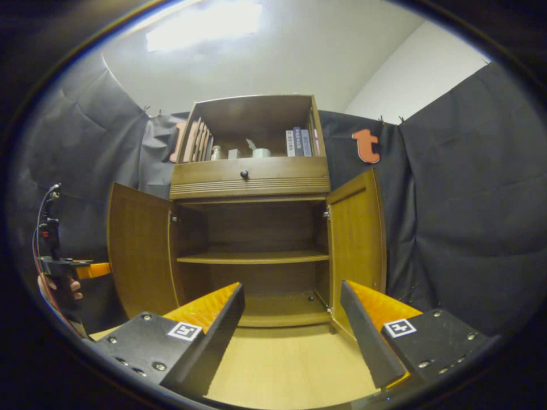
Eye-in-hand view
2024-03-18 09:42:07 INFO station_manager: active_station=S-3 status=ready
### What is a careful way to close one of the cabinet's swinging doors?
Push it gently near its free edge.

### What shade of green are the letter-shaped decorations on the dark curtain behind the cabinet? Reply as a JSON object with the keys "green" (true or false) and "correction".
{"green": false, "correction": "The letter-shaped decorations are orange-red, not green."}

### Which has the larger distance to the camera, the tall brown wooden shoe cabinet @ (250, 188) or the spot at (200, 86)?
The spot at (200, 86)

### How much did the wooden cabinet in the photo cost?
The photo doesn't show what the cabinet cost, so I can't tell.

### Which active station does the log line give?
S-3

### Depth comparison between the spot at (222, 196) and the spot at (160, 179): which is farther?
The spot at (160, 179)

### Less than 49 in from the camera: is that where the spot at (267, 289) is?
Yes

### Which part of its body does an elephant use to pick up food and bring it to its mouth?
An elephant uses its trunk to pick up food and bring it to its mouth.

